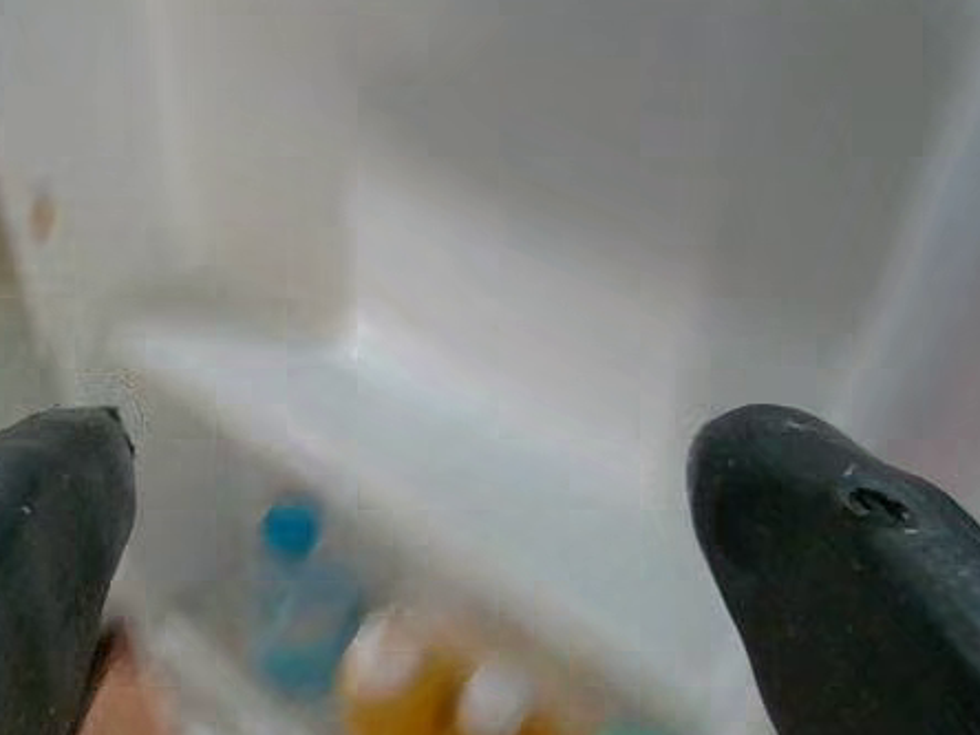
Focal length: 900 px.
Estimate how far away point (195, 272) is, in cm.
44.5
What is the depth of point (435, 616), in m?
0.467
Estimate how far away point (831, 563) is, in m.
0.075
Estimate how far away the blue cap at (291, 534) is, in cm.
49.1
